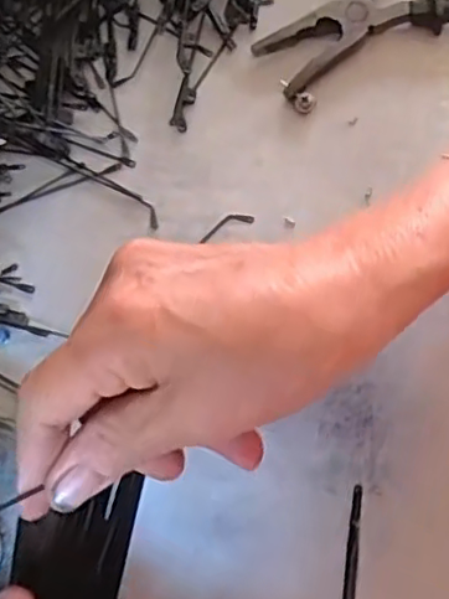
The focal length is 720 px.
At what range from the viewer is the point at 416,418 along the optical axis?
0.994ft

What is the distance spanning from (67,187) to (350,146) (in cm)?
13.6

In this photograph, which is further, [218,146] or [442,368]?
[218,146]

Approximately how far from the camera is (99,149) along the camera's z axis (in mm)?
345

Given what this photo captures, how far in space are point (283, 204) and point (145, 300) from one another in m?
0.13

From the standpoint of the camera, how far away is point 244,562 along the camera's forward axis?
0.977 ft

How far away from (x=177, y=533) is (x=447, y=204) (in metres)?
0.17

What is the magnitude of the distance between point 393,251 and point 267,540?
13.2 cm

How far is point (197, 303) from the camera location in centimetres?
22.0

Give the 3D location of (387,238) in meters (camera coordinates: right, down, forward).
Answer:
(0.054, -0.020, 0.234)

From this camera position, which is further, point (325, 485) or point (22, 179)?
point (22, 179)

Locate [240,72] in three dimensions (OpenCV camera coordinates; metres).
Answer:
(0.008, -0.114, 0.349)

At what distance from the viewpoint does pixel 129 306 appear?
22.1 cm

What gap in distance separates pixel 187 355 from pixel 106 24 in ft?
0.72

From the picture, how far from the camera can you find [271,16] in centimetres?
35.4

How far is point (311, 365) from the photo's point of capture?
22.2 cm

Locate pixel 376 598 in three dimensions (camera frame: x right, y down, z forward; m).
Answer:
(0.057, 0.108, 0.290)

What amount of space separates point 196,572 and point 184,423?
96 mm

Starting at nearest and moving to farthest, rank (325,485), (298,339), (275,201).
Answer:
(298,339), (325,485), (275,201)

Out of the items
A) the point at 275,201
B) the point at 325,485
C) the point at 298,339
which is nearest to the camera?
the point at 298,339

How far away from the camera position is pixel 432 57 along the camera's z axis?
33.7 cm

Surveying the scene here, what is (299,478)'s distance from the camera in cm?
30.3

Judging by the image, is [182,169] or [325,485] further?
[182,169]
